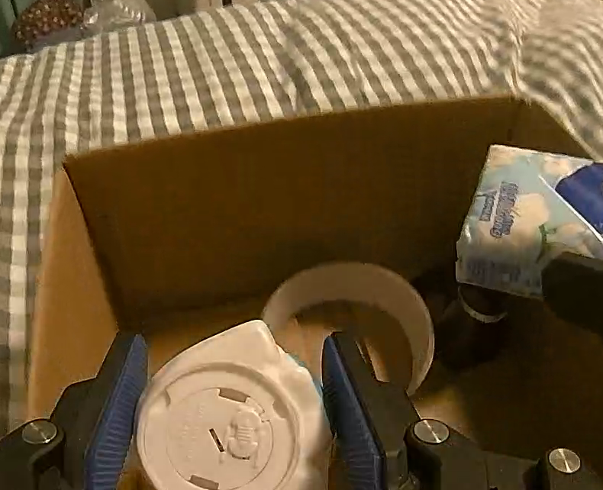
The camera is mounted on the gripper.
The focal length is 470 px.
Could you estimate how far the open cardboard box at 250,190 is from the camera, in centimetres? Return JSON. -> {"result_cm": 18.9}
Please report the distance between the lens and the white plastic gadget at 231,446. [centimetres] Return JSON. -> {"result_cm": 9.1}
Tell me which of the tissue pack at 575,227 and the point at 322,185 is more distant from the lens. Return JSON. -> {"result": "point at 322,185"}
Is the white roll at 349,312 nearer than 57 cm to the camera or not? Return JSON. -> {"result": true}
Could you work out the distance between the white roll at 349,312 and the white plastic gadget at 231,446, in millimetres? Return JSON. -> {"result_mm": 156}
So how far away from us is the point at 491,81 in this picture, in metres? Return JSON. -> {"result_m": 0.334}
